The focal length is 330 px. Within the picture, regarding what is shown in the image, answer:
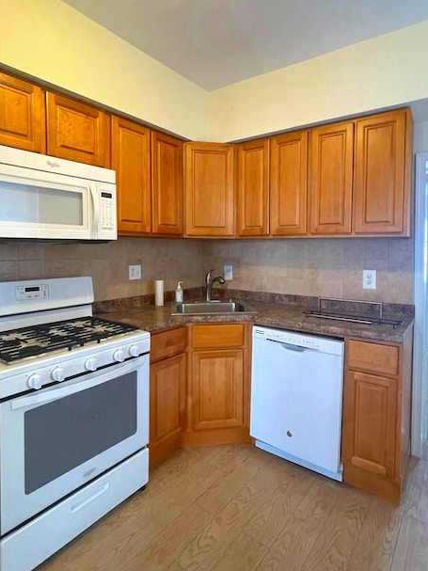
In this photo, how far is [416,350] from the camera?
7.36ft

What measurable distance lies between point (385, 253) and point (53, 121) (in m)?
2.25

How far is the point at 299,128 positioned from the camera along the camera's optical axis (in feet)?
7.30

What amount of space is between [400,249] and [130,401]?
1.99m

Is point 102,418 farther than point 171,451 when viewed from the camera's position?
No

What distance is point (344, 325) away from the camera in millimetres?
1951

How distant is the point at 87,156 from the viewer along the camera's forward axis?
1919 millimetres

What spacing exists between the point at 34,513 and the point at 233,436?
131 cm

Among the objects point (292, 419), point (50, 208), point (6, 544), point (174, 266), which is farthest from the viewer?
point (174, 266)

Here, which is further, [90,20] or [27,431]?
[90,20]

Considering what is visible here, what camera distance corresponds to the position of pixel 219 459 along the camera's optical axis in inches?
89.7

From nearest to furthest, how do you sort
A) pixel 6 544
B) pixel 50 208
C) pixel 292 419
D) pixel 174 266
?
pixel 6 544 < pixel 50 208 < pixel 292 419 < pixel 174 266

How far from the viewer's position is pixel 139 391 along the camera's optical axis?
1.90 m

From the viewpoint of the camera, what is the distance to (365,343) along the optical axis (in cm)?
183

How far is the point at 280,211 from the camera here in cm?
239

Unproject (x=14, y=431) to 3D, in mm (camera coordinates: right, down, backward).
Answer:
(-795, 577, -1398)

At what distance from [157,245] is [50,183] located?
1181mm

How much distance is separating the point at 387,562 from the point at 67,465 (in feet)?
4.96

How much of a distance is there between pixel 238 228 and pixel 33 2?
177 centimetres

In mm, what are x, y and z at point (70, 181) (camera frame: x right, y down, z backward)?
(-762, -563, -1754)

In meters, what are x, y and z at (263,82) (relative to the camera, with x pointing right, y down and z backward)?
(0.37, -1.49, -2.31)

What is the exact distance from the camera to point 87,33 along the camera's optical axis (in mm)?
1796
